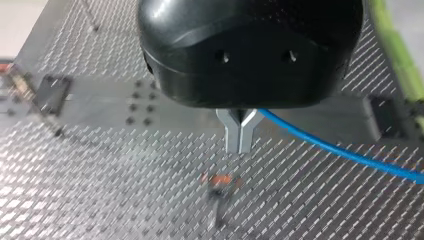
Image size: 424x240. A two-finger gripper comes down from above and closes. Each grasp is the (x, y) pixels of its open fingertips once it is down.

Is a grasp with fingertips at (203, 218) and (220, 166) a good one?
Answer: Yes

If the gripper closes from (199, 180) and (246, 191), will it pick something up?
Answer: Yes

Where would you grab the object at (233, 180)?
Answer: [[198, 188], [242, 198]]

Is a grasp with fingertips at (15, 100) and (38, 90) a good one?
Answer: Yes

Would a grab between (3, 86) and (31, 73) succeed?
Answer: Yes

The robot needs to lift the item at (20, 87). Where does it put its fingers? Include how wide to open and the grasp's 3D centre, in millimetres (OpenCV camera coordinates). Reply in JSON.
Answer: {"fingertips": [[12, 98], [38, 86]], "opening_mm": 41, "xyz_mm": [-294, -53, 474]}

